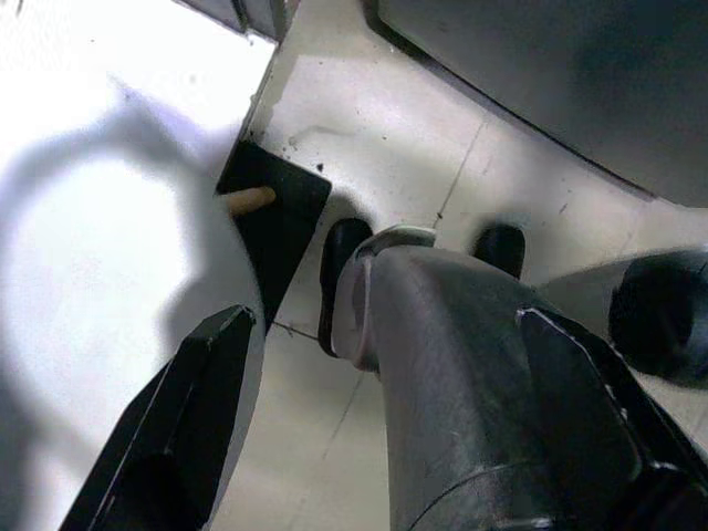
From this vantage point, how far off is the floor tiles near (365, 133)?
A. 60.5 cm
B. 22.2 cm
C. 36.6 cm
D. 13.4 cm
A.
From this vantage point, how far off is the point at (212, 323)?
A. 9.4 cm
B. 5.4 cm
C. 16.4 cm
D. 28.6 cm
A.
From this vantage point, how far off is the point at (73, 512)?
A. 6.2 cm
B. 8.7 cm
A.
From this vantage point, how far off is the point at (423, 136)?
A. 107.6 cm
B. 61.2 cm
B.
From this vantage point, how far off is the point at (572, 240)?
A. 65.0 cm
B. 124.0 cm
A.
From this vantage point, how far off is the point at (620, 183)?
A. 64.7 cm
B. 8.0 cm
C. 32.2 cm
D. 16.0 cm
A.
